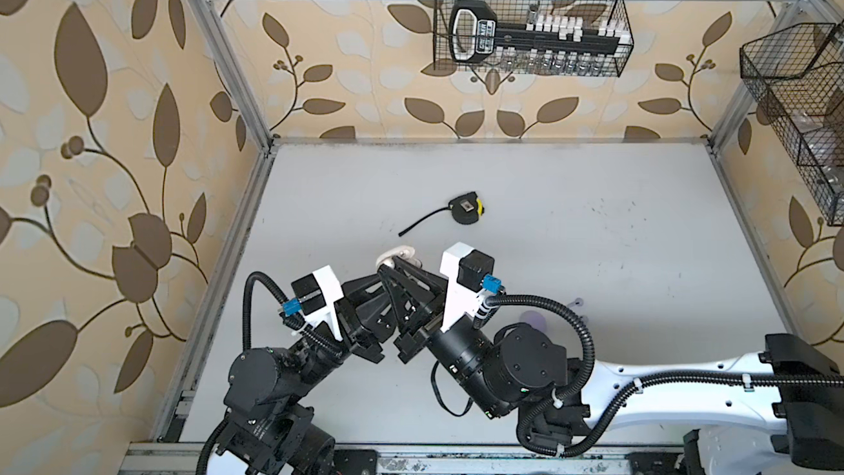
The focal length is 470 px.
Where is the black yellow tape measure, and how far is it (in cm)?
(467, 208), 105.1 cm
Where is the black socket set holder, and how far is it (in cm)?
(550, 44), 84.4 cm
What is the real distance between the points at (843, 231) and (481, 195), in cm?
69.9
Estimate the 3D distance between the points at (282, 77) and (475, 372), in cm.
87.9
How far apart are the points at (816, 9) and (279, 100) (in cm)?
116.3
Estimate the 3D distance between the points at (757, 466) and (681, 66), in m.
0.831
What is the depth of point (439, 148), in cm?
121.7
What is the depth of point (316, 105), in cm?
118.8
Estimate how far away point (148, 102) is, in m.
0.842
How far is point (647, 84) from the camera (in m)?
1.124
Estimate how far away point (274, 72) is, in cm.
110.7
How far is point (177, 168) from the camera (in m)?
0.904
